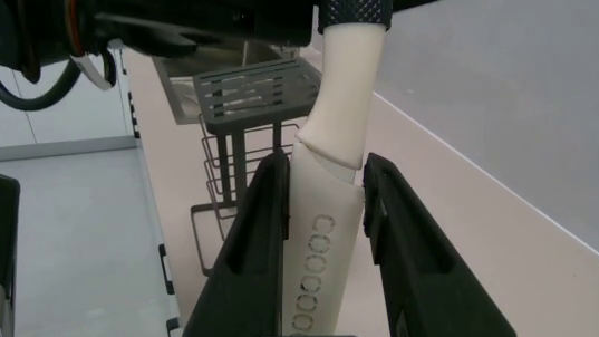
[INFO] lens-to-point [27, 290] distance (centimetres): 120
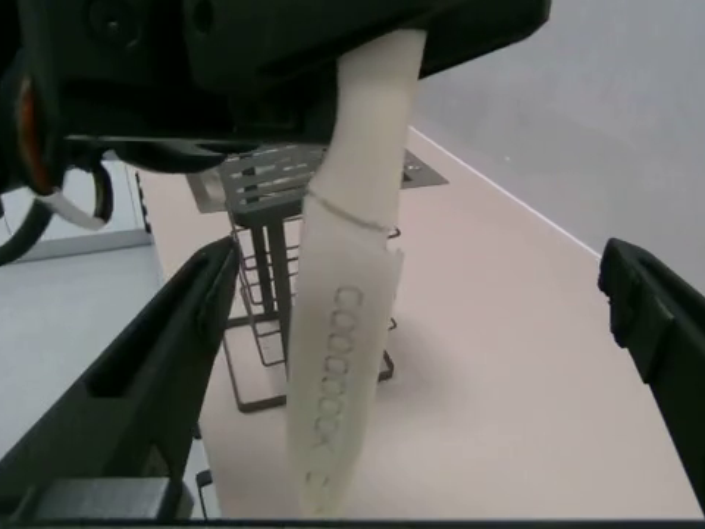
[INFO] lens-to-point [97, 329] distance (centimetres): 153
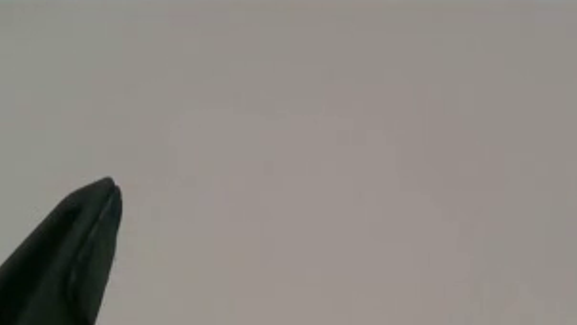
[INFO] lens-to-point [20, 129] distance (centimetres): 54
